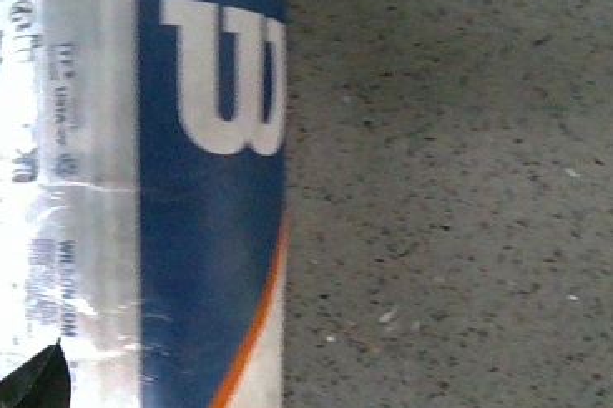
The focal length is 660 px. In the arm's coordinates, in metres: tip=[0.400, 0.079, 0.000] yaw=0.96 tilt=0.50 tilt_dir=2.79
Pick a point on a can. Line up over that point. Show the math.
Can: pixel (132, 9)
Spot straight below the gripper: (348, 282)
Error right in the image ≈ -0.040 m
Error up in the image ≈ 0.061 m
Image right, in the arm's axes = (cos(yaw), sin(yaw)) = (cos(0.96), sin(0.96)) = (0.574, 0.819)
Image up, in the arm's axes = (-sin(yaw), cos(yaw)) = (-0.819, 0.574)
Move = error right · image right + error up · image up = -0.040 · (0.574, 0.819) + 0.061 · (-0.819, 0.574) = (-0.073, 0.002) m
Target = tip + move = (0.400, 0.079) + (-0.073, 0.002) = (0.327, 0.081) m
Distance to move = √((-0.073)² + 0.002²) = 0.073 m
Lined up before the move (within 0.02 m)? 0.073 ≥ 0.02, so no
